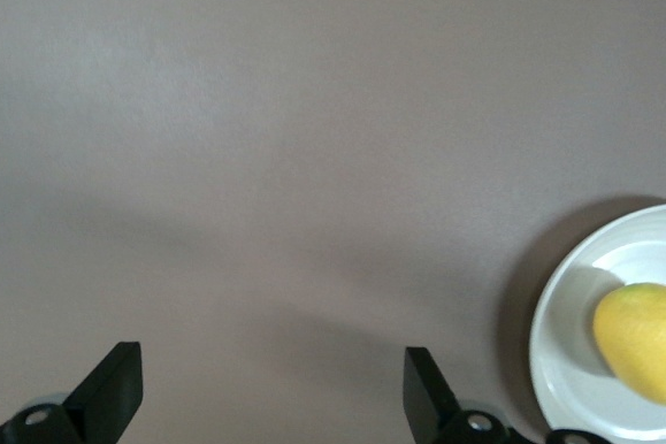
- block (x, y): Not in frame.
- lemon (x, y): (634, 338)
